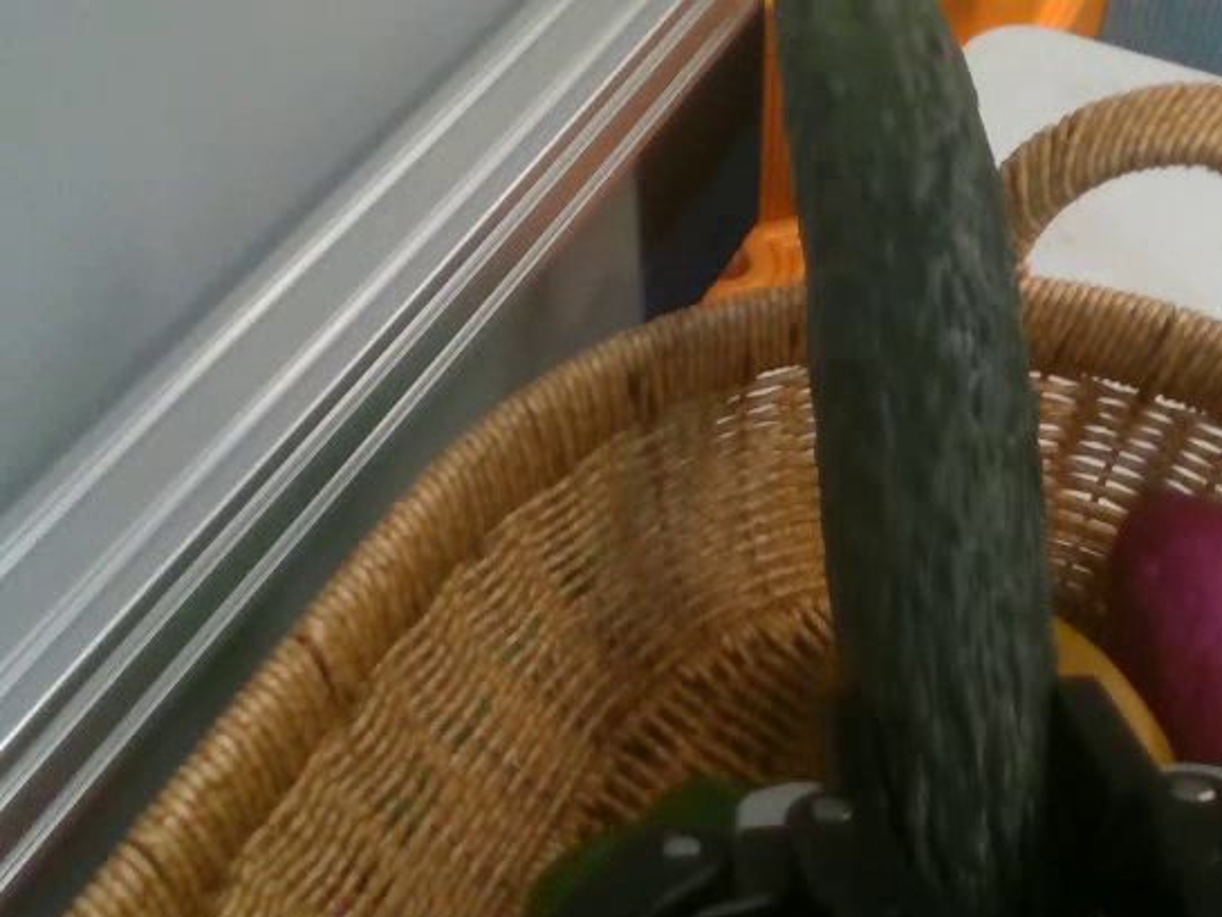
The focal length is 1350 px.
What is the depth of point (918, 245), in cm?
15.9
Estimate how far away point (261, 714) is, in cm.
24.8
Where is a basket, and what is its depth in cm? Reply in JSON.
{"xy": [579, 626], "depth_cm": 31.2}
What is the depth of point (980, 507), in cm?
15.7
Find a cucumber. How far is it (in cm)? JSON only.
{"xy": [924, 402], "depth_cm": 15.8}
